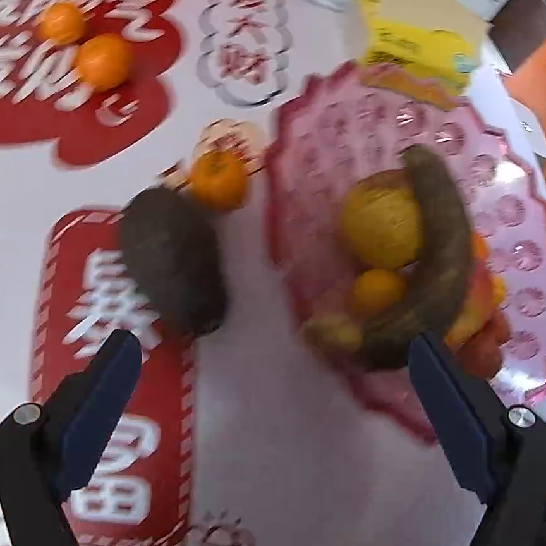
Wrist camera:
[request] After turning the printed photo 180 degrees, which side of the brown overripe banana is the dark oval fruit at (175, 266) on, left or right?
(a) left (b) right
[reply] (b)
[request] Hooking the brown overripe banana and towing it leftward across the picture would take it which way, away from the centre or toward the centre?
(a) toward the centre (b) away from the centre
[reply] (a)
[request] Were the wrist camera rolled upside down about its lens axis, would the yellow fruit at (383, 222) show up to the right or left of the dark oval fruit at (175, 266)?
(a) right (b) left
[reply] (b)
[request] Should the camera pan left to bring the yellow fruit at (383, 222) to the centre of the shot?
(a) no (b) yes
[reply] (a)
[request] The yellow tissue box at (424, 38) would linger in the frame longest under a pan in which direction, left or right?
(a) left (b) right
[reply] (b)
